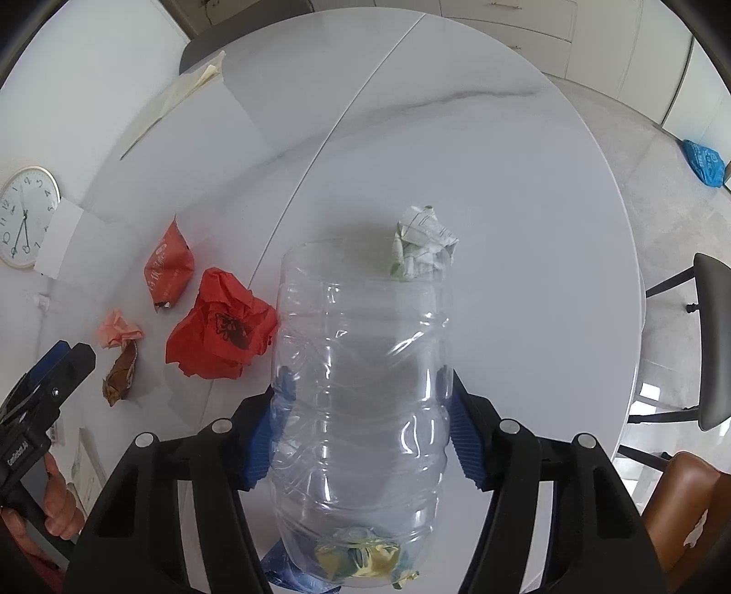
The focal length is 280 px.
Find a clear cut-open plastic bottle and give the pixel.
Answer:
[360, 389]

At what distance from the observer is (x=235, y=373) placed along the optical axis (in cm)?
13.7

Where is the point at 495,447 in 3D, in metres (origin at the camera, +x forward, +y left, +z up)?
(0.067, -0.038, -0.042)

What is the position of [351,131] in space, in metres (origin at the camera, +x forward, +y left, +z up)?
(0.191, 0.010, 0.132)

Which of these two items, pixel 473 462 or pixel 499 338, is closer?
pixel 473 462

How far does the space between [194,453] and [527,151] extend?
234 millimetres

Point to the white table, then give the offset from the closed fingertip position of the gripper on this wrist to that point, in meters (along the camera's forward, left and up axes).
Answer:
(525,182), offset (0.016, -0.100, 0.111)

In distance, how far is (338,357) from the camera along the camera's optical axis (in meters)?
0.131

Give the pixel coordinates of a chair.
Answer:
[704,338]

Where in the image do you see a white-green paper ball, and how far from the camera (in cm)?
(422, 241), 11.6 cm

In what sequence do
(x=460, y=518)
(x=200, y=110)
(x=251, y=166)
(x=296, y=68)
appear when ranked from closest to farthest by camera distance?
(x=460, y=518)
(x=251, y=166)
(x=296, y=68)
(x=200, y=110)

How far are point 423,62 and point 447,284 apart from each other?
0.798ft

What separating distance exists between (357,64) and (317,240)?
9.16 inches

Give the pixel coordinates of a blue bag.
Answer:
(704, 162)

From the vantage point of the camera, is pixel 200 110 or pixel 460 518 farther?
pixel 200 110

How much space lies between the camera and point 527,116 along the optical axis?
0.158m

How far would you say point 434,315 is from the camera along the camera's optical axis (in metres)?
0.133

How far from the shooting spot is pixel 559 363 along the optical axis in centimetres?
11.5

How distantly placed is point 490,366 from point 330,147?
0.185 metres

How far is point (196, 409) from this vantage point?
15.9 centimetres

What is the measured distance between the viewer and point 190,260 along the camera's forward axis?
179 mm

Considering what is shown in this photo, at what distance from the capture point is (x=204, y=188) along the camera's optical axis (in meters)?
0.222
